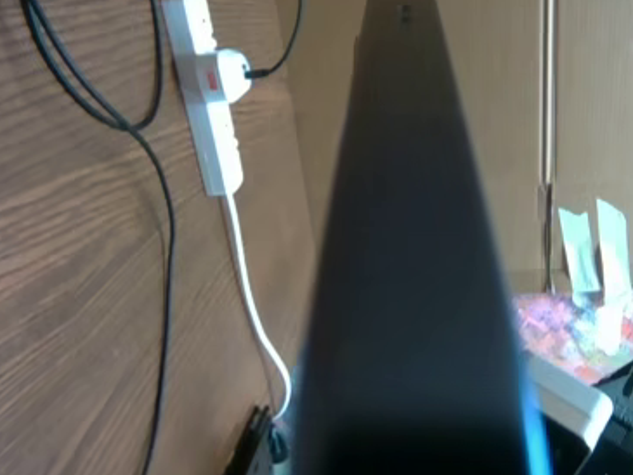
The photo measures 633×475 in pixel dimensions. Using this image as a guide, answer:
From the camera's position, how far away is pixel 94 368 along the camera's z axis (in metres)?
0.445

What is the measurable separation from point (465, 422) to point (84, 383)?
433 mm

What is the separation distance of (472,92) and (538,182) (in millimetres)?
196

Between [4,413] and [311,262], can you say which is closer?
[4,413]

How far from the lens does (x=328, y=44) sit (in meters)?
0.941

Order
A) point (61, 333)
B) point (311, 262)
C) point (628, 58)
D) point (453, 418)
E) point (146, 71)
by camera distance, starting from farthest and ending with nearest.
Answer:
point (311, 262), point (628, 58), point (146, 71), point (61, 333), point (453, 418)

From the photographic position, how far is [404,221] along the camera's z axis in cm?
6.5

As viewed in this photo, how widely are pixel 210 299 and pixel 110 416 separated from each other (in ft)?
0.661

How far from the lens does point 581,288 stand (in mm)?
1001

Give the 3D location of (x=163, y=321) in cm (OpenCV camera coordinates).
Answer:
(-13.6, 7.7, 54.4)

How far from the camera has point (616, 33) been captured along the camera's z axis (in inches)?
32.33

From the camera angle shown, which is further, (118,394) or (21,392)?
(118,394)

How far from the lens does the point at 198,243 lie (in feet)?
2.044

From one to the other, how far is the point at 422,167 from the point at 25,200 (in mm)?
372

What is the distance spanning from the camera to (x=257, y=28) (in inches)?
33.23

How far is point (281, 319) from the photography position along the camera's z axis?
2.855 feet

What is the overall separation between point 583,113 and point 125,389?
78.5 cm

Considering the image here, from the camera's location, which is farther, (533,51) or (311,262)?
(311,262)

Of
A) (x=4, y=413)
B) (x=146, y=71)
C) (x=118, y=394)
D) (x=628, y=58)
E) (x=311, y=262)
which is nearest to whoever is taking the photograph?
(x=4, y=413)

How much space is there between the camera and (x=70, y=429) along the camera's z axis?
0.415 m

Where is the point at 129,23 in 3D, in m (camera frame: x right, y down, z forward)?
(-0.158, -0.185, 0.514)

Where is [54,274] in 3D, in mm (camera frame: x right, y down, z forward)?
(-173, 25, 411)

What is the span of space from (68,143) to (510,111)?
2.299 ft
